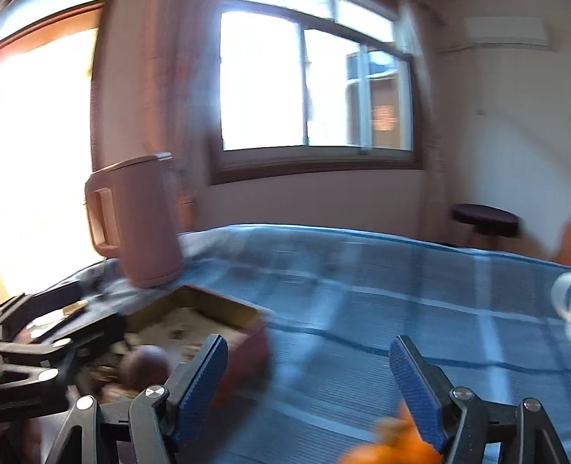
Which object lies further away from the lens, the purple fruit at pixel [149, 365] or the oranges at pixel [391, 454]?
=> The purple fruit
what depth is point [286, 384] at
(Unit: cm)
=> 20.9 centimetres
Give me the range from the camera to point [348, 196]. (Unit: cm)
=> 168.2 centimetres
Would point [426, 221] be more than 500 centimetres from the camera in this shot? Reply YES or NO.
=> NO
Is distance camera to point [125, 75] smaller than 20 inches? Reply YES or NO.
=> NO
